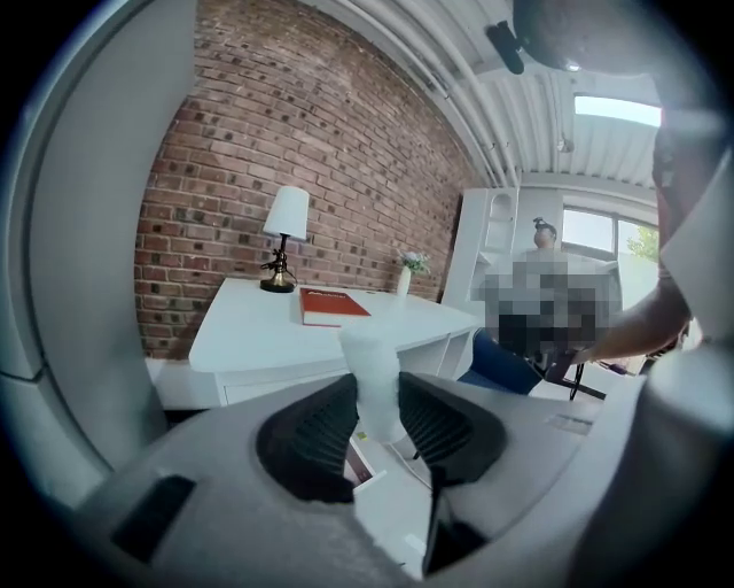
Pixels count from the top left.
Can you see the small vase?
Answer:
yes
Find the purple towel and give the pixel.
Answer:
I can't answer that: there isn't a purple towel in the photo.
Find the white desk. Give the pixel, then the depth in metres.
Answer:
(252, 334), 0.284 metres
